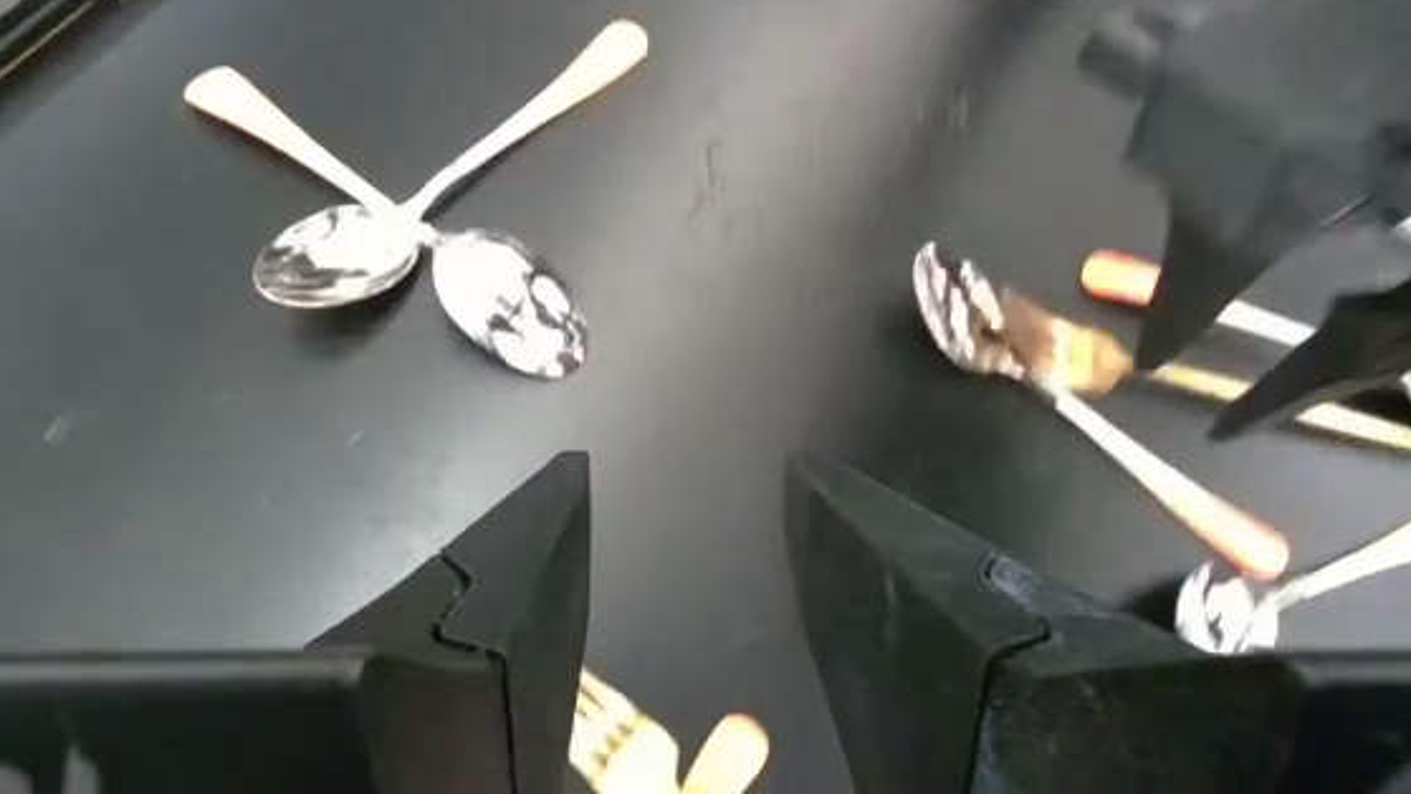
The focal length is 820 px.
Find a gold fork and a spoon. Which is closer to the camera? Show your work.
Gold fork: at (620, 747), depth ~ 25.6 cm
Spoon: at (957, 297), depth ~ 32.1 cm
Compare the depths: 25.6 < 32.1
Answer: gold fork
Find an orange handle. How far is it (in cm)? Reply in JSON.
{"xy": [1116, 276], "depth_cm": 34.3}
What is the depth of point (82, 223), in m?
0.31
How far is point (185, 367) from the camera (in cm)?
29.3
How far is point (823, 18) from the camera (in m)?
0.39
